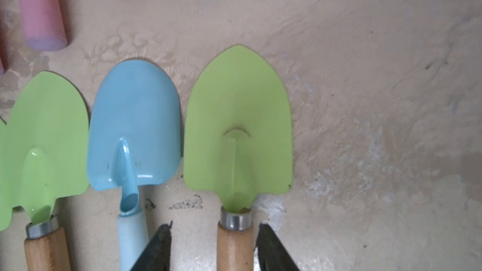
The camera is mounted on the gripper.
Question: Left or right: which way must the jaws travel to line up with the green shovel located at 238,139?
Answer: right

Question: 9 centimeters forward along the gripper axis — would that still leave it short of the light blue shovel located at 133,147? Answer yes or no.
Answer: no

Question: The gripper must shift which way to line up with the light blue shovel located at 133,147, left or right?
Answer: left

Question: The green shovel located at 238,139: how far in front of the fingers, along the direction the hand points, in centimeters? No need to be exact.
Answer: 6

